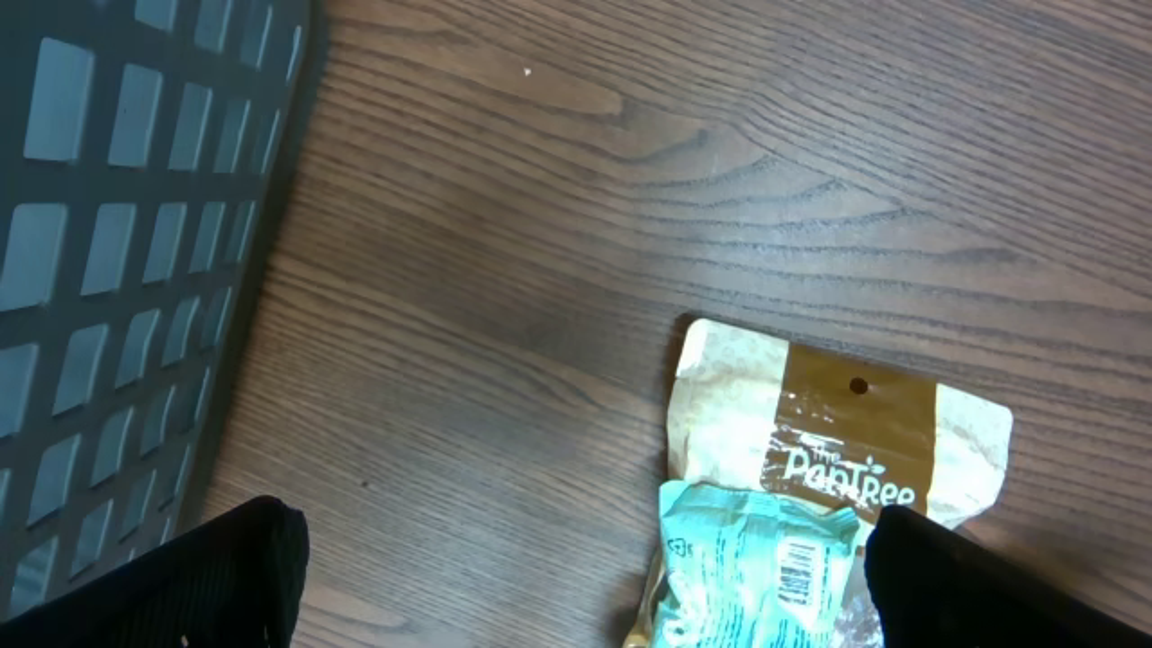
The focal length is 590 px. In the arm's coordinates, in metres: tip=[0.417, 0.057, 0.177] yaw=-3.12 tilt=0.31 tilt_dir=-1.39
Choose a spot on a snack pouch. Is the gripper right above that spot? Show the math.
Snack pouch: pixel (758, 555)
Spot straight below the gripper: (597, 339)
Gap right in the picture ≈ 0.067 m
Gap up in the picture ≈ -0.079 m
Picture right, in the arm's axes = (cos(yaw), sin(yaw)) = (cos(-3.12), sin(-3.12)) = (-1.000, -0.022)
Picture up, in the arm's axes = (-sin(yaw), cos(yaw)) = (0.022, -1.000)
Move = gap right × picture right + gap up × picture up = 0.067 × (-1.000, -0.022) + (-0.079) × (0.022, -1.000) = (-0.069, 0.078) m
New position = tip + move = (0.417, 0.057) + (-0.069, 0.078) = (0.348, 0.135) m
Distance to move = √((-0.069)² + 0.078²) = 0.104 m
Lined up (within 0.02 m)? 0.104 ≥ 0.02, so no
